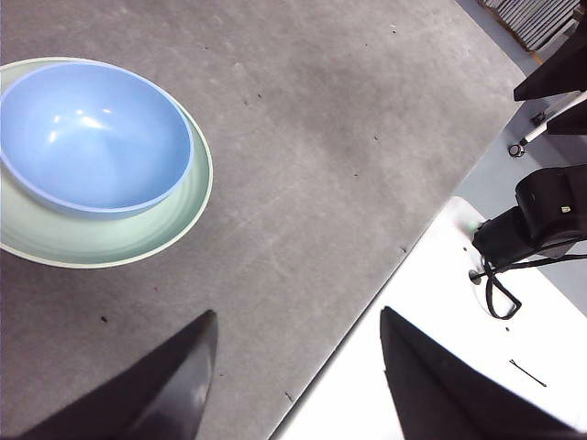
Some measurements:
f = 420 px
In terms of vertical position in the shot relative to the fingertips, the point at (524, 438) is further down.
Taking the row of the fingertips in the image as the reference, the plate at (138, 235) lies above it.
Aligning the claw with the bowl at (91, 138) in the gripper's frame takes 0.178 meters left and 0.012 meters up.
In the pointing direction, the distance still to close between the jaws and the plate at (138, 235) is 0.207 meters.
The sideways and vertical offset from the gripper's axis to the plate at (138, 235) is 0.132 meters left and 0.058 meters down.
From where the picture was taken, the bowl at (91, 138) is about 0.355 meters away.
